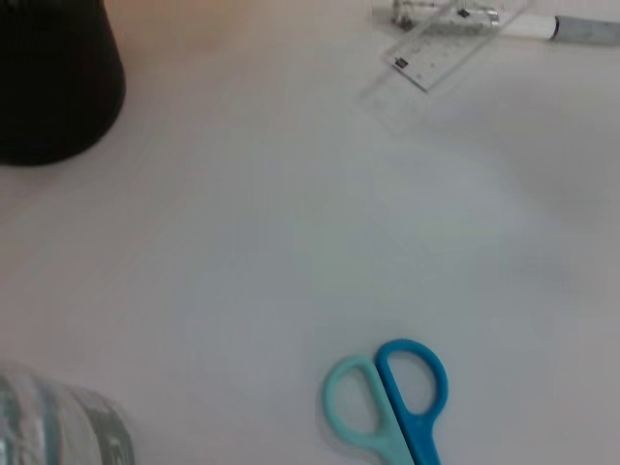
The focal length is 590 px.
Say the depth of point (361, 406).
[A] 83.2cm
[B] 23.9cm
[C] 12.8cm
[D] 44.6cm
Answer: B
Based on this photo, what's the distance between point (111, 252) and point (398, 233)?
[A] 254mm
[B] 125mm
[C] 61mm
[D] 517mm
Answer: B
